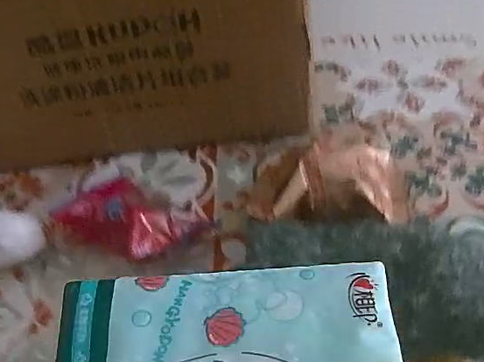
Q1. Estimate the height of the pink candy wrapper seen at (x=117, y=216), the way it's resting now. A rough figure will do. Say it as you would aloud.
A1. three centimetres

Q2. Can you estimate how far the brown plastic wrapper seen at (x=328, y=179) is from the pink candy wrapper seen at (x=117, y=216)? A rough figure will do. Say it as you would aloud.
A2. eleven centimetres

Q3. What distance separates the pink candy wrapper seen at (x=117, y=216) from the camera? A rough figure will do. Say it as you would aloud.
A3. twenty-seven centimetres

